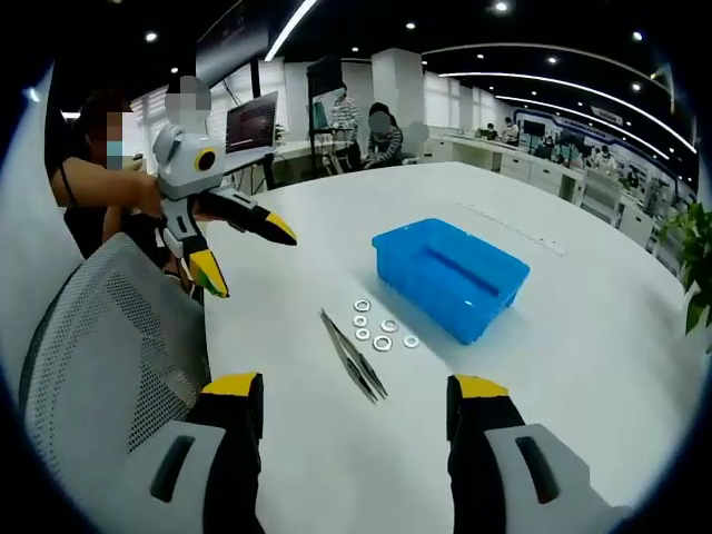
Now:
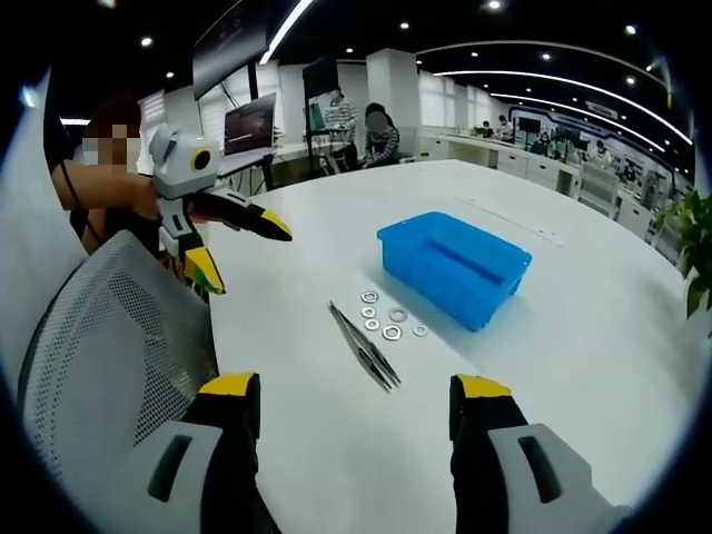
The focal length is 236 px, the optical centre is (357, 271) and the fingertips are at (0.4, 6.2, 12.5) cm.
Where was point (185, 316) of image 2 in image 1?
[180, 320]
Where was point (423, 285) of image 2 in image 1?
[417, 295]
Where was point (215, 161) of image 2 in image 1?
[220, 163]
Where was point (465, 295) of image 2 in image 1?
[459, 307]
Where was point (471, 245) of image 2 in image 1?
[468, 254]
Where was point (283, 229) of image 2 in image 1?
[287, 233]
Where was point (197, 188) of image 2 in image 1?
[201, 189]
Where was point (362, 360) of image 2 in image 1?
[350, 370]
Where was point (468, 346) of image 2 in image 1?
[460, 359]
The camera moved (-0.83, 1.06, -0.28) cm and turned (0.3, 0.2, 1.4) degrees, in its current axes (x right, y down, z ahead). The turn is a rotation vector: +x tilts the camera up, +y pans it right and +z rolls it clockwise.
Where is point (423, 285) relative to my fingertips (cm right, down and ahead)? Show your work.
In image 1: (417, 295)
Lens distortion: small
Without the rotation = (417, 295) rotated by (-0.3, -0.2, -1.4) degrees = (417, 295)
Disparity in y = 295 - 285 = 10 px
Pixels from centre = 295 - 271 = 24 px
Depth = (focal length · move down - pixels from centre · move ahead) / disparity = (236 · 1.06 - 24 · (-0.28)) / 10 = (250.16 - (-6.72)) / 10 = 256.88 / 10 = 25.7 cm
Right of the camera ≈ 7.4 cm
Down from the camera ≈ 1.5 cm
From the fingertips = (right, down, depth) - fingertips = (7.4, 1.5, 25.7) - (0.4, 6.2, 12.5) = (7.0, -4.7, 13.2) cm
Between the fingers? no
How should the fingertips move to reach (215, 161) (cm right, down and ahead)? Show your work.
In image 1: (220, 163)
Lens distortion: too large to triangulate
Depth by eye ≈ 20.9 cm
Right of the camera ≈ -16.0 cm
Down from the camera ≈ -12.4 cm
From the fingertips = (right, down, depth) - fingertips = (-16.0, -12.4, 20.9) - (0.4, 6.2, 12.5) = (-16.4, -18.6, 8.4) cm
Between the fingers? no
